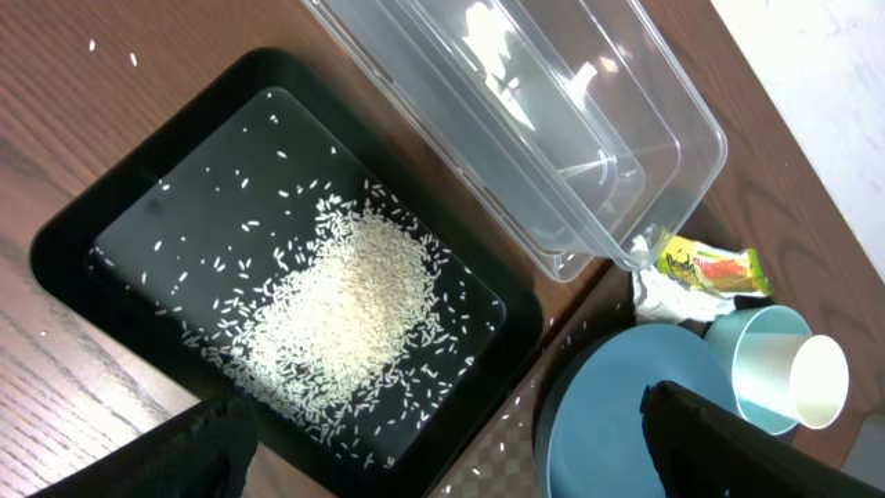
Is more or less of the shallow black tray @ (112, 219) found on the photo's left half than on its right half?
More.
If the gripper slid straight sideways into the white cup, which side of the white cup, as the camera sees it, would not take the hit, left or right?
Right.
Splitting the photo down the middle, which half would be safe to throw away if the white cup is needed, right or left?
Left.
